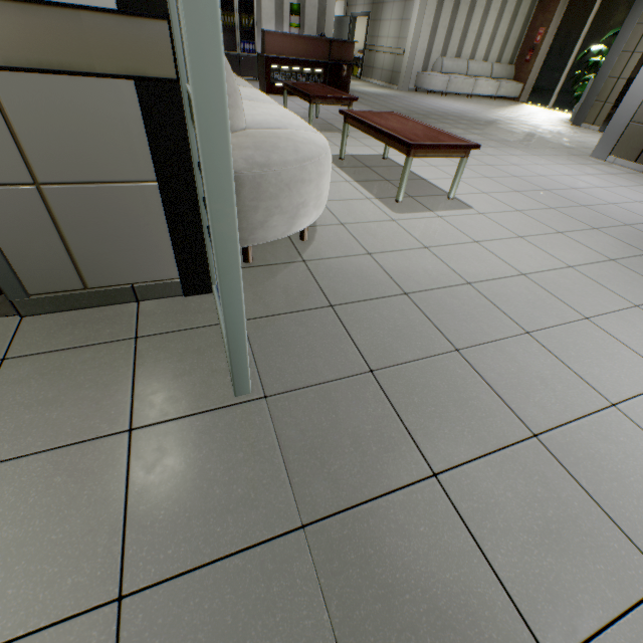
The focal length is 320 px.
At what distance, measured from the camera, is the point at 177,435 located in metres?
1.17

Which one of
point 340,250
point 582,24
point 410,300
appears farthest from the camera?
point 582,24

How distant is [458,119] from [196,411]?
939 cm

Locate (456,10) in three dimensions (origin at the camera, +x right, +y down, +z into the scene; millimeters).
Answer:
(4660, -10722, 11086)

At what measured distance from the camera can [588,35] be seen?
10.7 meters

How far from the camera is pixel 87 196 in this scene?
134 centimetres

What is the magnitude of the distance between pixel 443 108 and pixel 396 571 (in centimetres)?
1138

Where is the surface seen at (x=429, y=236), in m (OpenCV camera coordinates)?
(0.89, -0.70, 2.66)

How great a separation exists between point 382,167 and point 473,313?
2.90 meters

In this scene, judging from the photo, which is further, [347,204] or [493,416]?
[347,204]

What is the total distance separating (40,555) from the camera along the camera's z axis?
883mm

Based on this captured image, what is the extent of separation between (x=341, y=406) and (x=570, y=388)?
1.12m

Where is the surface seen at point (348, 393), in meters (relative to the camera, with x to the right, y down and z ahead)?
(0.11, 0.31, 1.39)

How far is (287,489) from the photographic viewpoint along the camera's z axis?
3.51 feet

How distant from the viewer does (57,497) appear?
3.25ft

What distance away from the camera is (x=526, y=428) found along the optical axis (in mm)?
1338

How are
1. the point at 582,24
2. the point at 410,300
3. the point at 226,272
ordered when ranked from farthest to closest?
the point at 582,24 → the point at 410,300 → the point at 226,272

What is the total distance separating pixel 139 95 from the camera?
118 cm

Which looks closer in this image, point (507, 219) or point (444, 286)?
point (444, 286)

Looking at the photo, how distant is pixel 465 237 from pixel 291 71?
757 centimetres

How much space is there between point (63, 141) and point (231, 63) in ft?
35.7

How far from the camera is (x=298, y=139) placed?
207 cm

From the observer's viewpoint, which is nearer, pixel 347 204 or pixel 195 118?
pixel 195 118
